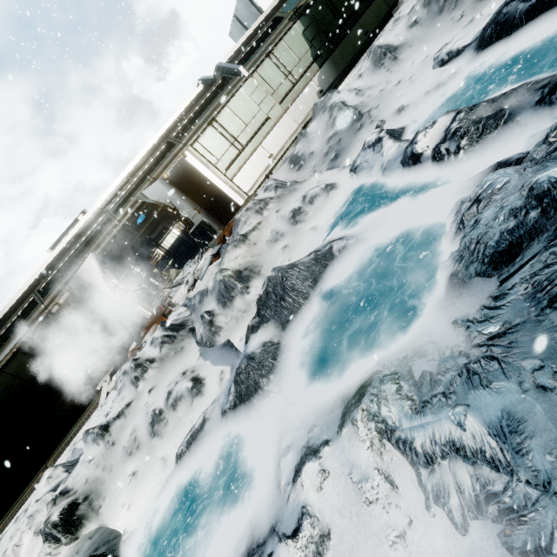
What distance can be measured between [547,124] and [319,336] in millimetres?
3256

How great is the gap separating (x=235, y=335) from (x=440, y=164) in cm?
431

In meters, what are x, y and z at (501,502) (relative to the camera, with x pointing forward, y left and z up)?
(1.33, -1.07, -1.07)

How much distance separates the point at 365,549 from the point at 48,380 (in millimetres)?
10636

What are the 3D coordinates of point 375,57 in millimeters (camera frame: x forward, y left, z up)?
(7828, -2728, 6201)

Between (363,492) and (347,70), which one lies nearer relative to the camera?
(363,492)

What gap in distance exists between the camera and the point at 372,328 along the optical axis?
126 inches

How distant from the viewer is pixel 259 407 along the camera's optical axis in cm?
352

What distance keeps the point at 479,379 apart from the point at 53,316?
10.9 meters

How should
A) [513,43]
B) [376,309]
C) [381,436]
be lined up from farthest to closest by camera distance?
[513,43]
[376,309]
[381,436]

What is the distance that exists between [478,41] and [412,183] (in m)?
3.31

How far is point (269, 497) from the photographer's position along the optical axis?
2.57 m

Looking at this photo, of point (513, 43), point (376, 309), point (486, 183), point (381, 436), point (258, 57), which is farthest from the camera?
point (258, 57)

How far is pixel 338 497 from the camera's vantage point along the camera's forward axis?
1917 mm

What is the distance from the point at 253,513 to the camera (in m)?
2.63

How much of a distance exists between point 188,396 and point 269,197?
5.10 meters

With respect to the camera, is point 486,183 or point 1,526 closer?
point 486,183

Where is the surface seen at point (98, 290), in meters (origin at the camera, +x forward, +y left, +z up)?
(8.80, 5.68, -0.37)

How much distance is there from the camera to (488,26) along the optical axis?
4723 millimetres

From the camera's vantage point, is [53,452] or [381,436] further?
[53,452]

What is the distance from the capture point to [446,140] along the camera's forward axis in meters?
3.56

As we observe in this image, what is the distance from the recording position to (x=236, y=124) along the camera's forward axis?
33.9ft

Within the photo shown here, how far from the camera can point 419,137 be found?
402cm
